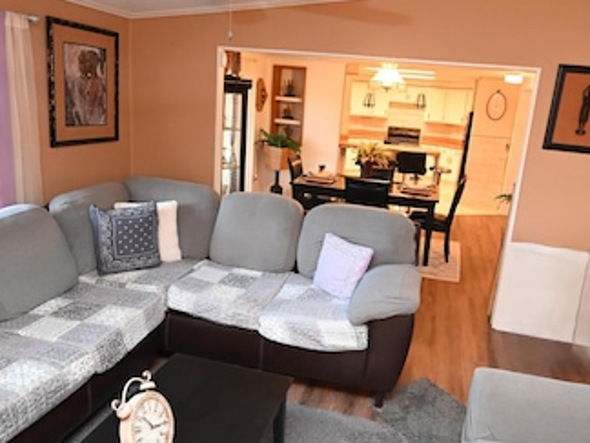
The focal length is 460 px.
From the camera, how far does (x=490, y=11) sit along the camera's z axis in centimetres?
327

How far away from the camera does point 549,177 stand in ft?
11.1

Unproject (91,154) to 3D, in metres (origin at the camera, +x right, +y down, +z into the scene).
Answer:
(-1.63, -0.55, 3.86)

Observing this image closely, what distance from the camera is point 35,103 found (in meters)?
3.14

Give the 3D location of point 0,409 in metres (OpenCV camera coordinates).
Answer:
(-1.09, 0.70, 1.84)

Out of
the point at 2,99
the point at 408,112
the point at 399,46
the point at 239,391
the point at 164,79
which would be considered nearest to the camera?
the point at 239,391

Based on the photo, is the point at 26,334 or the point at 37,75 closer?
the point at 26,334

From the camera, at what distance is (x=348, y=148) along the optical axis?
26.4ft

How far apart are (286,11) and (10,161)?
2.29 m

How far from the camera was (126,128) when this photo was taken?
4.27 m

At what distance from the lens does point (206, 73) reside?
13.3ft

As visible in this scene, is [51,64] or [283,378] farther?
[51,64]

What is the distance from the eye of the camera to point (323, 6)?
3.63 m

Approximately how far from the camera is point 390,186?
4679 millimetres

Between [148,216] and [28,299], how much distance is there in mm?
890

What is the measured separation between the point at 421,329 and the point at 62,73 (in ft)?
10.8

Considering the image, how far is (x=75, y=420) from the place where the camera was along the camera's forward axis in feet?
7.41

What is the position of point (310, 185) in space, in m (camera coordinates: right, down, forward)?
(0.19, -0.40, 4.96)

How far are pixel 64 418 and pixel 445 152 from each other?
7.48m

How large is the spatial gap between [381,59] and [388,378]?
2395mm

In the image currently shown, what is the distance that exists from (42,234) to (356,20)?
8.74 feet

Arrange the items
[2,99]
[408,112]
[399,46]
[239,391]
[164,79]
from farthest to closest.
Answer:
[408,112] → [164,79] → [399,46] → [2,99] → [239,391]

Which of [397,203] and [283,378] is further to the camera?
[397,203]
